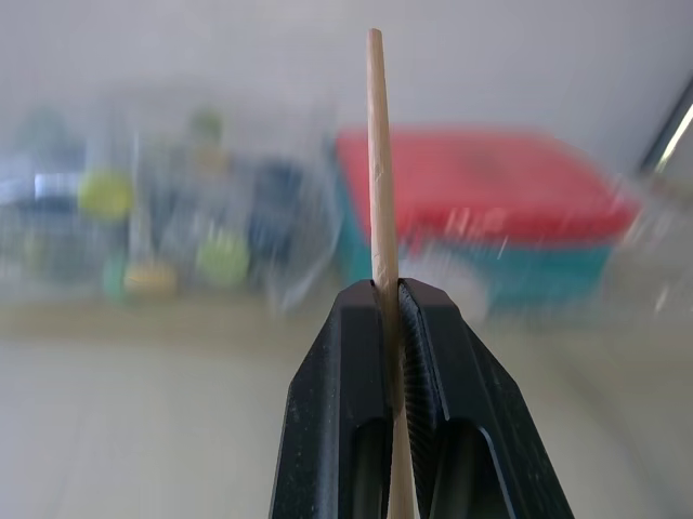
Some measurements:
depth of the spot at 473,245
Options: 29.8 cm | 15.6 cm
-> 29.8 cm
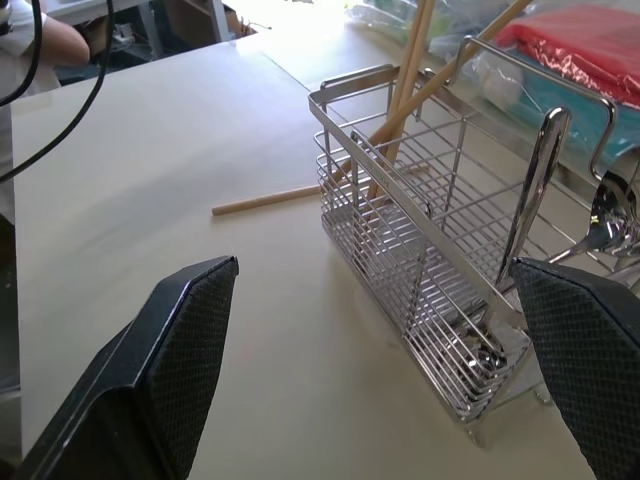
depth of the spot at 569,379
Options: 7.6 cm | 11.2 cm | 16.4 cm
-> 7.6 cm
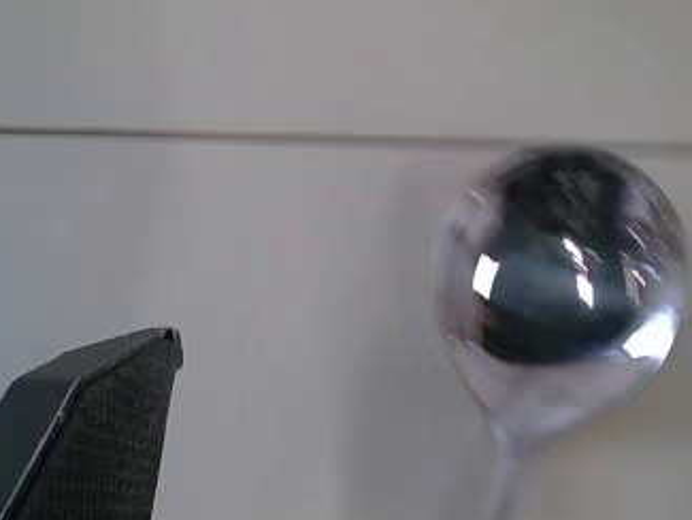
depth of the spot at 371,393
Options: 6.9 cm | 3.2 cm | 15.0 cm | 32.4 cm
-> 15.0 cm
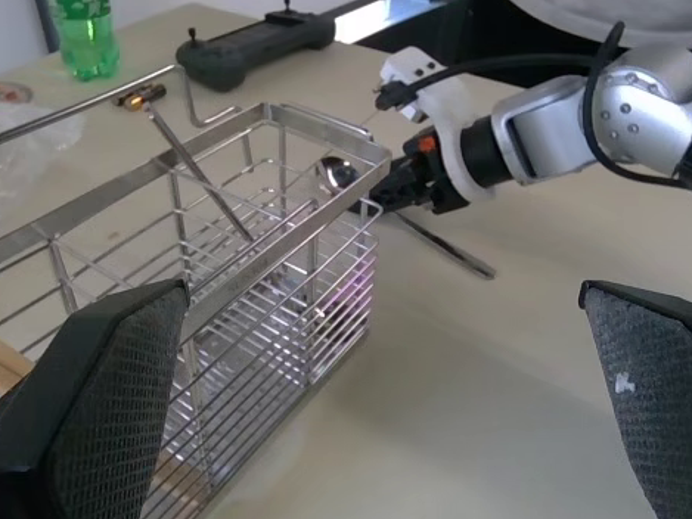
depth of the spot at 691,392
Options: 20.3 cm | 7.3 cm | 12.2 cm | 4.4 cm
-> 7.3 cm
